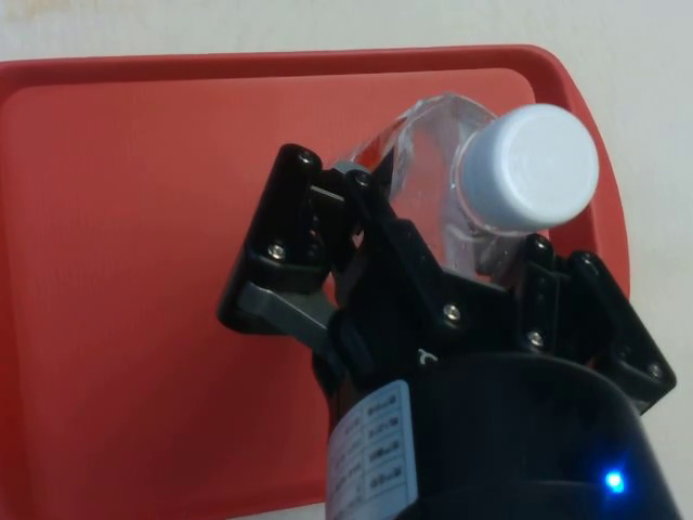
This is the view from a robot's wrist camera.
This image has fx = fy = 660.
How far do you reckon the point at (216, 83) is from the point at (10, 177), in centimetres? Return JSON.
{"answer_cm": 12.3}
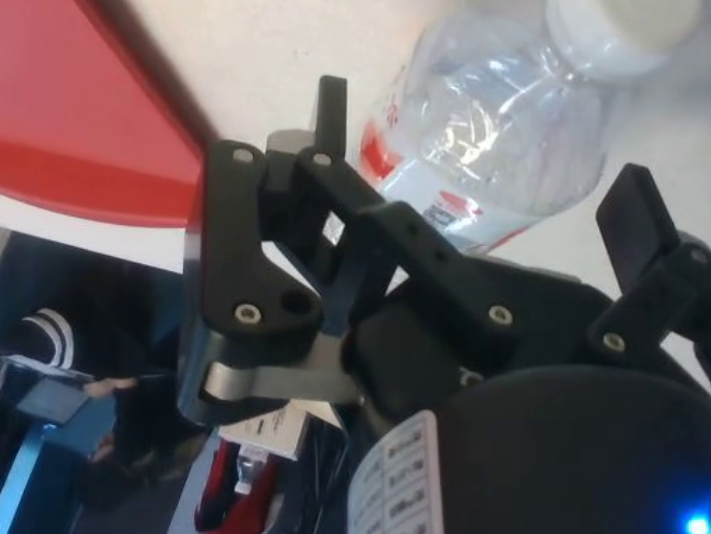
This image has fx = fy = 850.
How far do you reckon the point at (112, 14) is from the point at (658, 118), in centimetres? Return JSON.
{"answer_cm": 21.4}
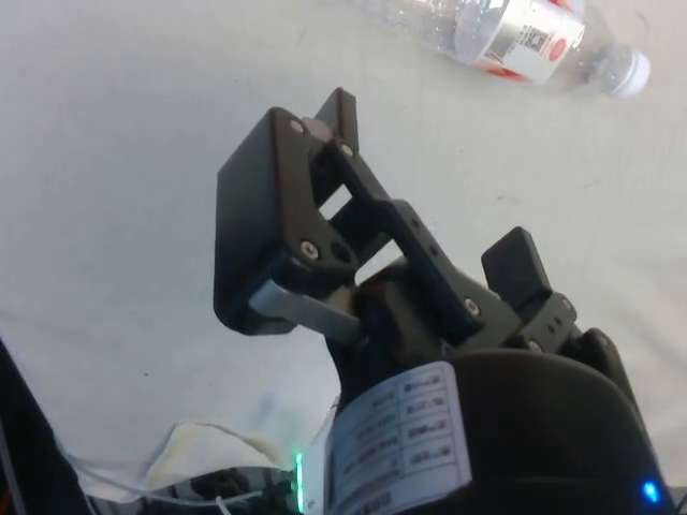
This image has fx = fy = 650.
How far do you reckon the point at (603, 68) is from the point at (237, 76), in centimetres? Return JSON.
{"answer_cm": 24.3}
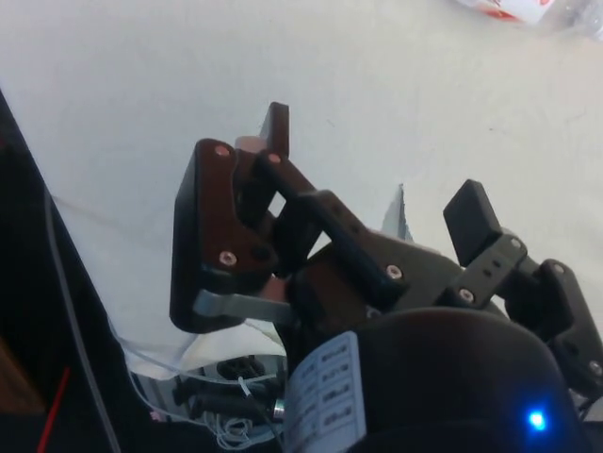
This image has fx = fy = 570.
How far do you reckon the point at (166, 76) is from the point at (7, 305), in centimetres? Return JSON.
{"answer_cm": 78.7}
